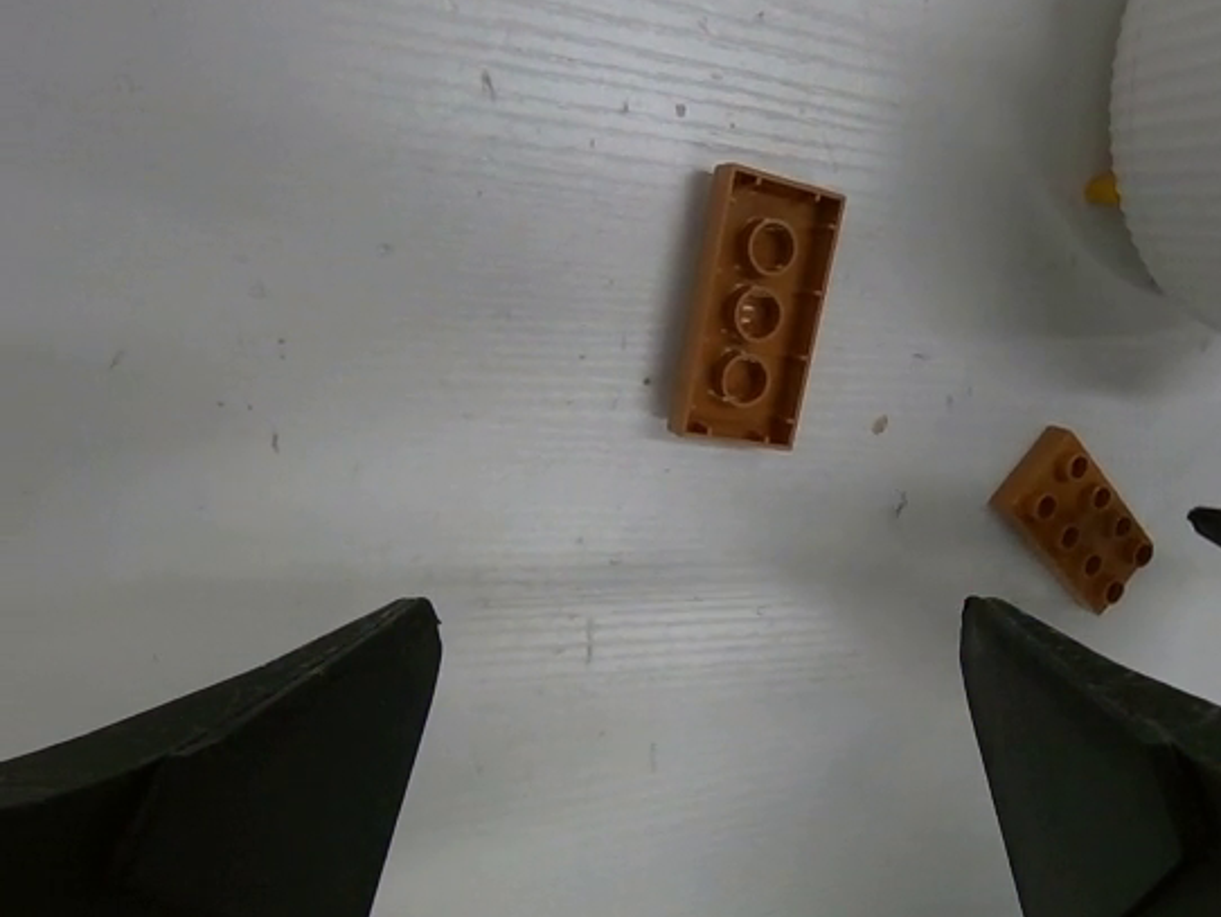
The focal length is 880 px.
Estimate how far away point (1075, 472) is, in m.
0.274
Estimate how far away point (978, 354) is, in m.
0.258
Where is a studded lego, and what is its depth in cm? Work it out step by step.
Pixel: (1073, 517)
Endpoints: (1039, 554), (1112, 487)
Size in pixels = √((1112 - 1039)² + (554 - 487)²) = 99 px
Physical size ≈ 3.2 cm
Distance = focal length · physical size / size in pixels = 880 · 3.2 / 99 = 28.4 cm
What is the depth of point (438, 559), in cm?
20.9
